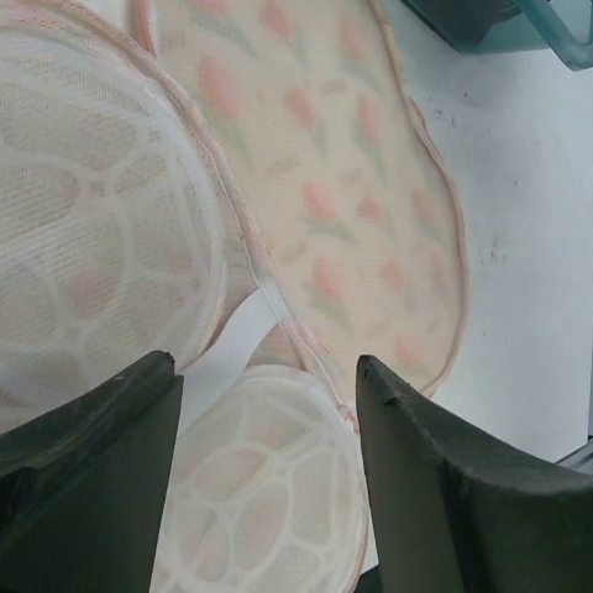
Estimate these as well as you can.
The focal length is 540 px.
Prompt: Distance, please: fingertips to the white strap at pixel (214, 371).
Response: around 10.5 cm

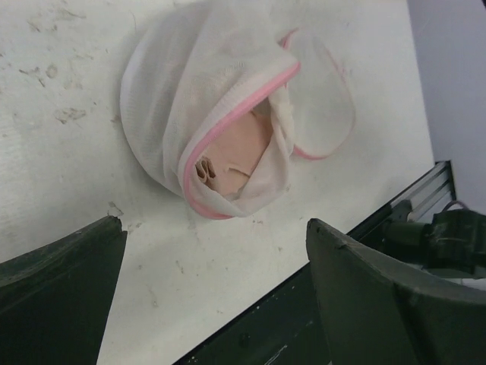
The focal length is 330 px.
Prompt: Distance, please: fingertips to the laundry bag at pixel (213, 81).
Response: around 8.9 cm

